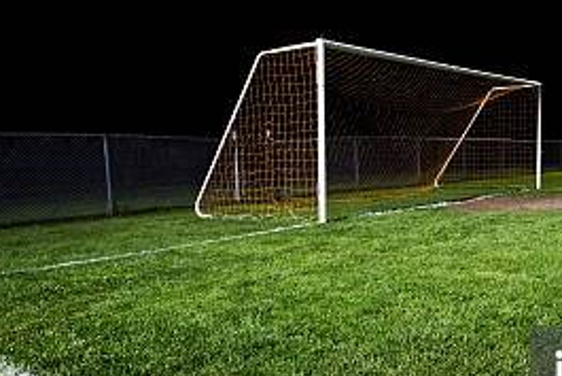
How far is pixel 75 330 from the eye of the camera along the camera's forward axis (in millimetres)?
3979

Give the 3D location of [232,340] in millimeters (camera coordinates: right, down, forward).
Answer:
(-241, 794, 3550)

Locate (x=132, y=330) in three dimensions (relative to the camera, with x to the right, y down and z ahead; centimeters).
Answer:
(-79, 79, 389)

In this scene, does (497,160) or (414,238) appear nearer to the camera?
(414,238)

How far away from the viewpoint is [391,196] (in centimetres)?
1387

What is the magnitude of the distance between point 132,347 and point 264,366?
0.80 metres

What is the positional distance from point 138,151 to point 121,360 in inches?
590

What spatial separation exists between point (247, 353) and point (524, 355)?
134 cm

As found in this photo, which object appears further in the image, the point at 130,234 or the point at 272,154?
the point at 272,154

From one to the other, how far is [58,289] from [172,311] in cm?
124

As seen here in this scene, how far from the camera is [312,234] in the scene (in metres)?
7.78

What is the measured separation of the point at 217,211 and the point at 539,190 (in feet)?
23.9

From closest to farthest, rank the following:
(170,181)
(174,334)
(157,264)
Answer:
(174,334)
(157,264)
(170,181)

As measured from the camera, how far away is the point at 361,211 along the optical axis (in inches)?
418

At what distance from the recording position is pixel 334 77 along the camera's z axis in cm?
1266

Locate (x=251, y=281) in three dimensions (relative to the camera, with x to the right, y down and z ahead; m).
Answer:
(-0.21, 0.70, 5.13)

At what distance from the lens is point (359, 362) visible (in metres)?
3.05

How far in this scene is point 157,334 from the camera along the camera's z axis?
3766 mm

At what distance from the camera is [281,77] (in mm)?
12376

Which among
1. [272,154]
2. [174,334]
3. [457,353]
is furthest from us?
[272,154]

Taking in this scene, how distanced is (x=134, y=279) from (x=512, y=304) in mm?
2916

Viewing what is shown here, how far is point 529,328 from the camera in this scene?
342 centimetres
